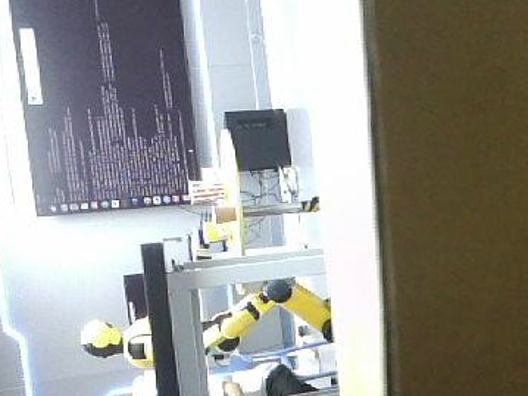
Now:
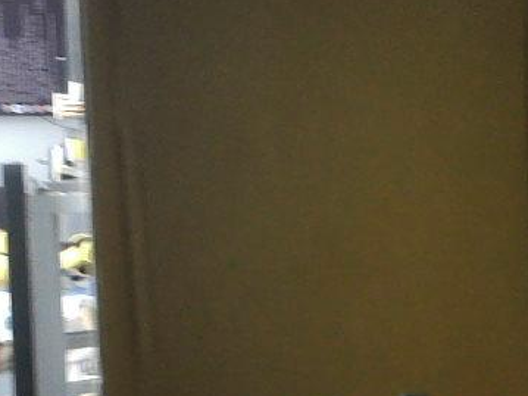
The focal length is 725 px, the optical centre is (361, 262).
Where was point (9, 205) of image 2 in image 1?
[149, 283]
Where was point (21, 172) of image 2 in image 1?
[158, 251]
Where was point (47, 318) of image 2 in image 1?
[193, 394]
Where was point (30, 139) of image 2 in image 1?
[170, 226]
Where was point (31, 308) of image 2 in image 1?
[177, 382]
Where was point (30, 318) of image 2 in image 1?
[176, 394]
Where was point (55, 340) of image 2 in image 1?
out of view
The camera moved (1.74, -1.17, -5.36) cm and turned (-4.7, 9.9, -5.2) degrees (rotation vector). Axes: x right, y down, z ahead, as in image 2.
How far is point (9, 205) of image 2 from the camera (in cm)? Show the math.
Same point in image 1: (149, 283)
Lens distortion: small
With the camera's turn undone = (149, 283) rotated by (4.7, -9.9, 5.2) degrees = (5, 196)
Disparity in y = 196 - 205 = -9 px, too small to triangulate
Estimated depth ≈ 170.4 cm
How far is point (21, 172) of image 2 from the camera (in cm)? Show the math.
Same point in image 1: (158, 251)
Lens distortion: small
With the camera's turn undone = (158, 251) rotated by (4.7, -9.9, 5.2) degrees = (18, 163)
Disparity in y = 163 - 172 = -9 px, too small to triangulate
Estimated depth ≈ 171.5 cm
